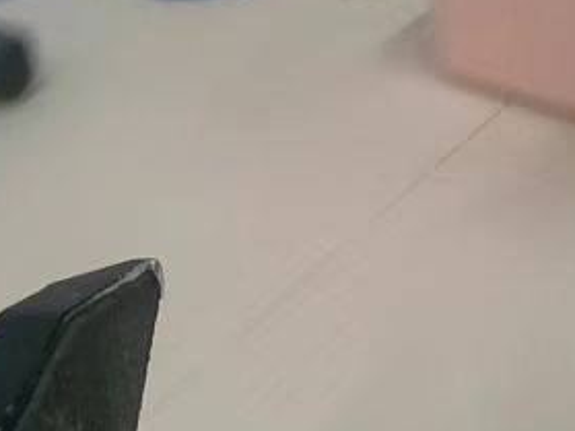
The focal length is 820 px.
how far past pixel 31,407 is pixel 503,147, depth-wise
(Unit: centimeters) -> About 34.9 cm.
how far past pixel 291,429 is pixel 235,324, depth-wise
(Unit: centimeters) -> About 4.7 cm.
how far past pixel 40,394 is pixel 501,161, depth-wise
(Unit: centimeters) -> About 33.8 cm.
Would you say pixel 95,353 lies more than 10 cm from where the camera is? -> No.
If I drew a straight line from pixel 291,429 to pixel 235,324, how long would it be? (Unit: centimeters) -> About 6.1 cm.
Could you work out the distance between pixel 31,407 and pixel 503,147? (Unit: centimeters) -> About 37.7 cm.
